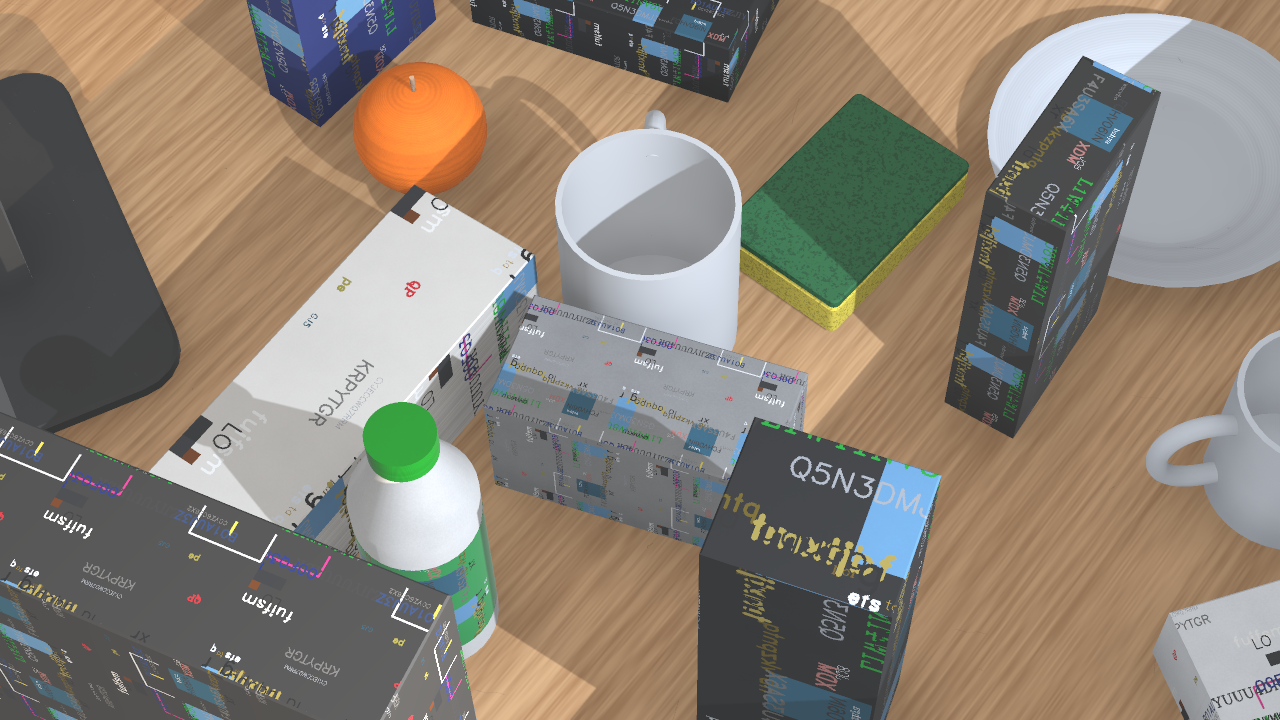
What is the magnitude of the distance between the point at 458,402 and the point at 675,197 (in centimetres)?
14.6

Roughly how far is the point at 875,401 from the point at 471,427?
7.81 inches

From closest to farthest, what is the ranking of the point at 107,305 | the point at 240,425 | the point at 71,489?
the point at 71,489 → the point at 240,425 → the point at 107,305

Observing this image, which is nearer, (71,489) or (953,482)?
(71,489)

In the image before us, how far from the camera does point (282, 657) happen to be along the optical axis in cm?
69.3

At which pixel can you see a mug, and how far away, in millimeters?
(653, 229), 1106 millimeters

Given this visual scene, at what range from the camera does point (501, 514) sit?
41.44 inches

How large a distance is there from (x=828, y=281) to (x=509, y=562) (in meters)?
0.210

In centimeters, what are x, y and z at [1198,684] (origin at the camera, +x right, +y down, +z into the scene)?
(24.4, 14.1, 96.2)

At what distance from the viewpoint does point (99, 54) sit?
120.6 cm

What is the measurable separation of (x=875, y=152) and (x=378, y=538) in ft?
1.184

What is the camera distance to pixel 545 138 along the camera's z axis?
46.09 inches

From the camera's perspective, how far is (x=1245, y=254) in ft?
3.628

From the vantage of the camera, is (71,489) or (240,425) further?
(240,425)

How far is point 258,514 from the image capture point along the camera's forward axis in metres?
0.972

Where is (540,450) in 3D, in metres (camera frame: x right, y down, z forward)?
(-0.046, 0.042, 1.014)

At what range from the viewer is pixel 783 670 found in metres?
0.881

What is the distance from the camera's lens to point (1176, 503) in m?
1.050
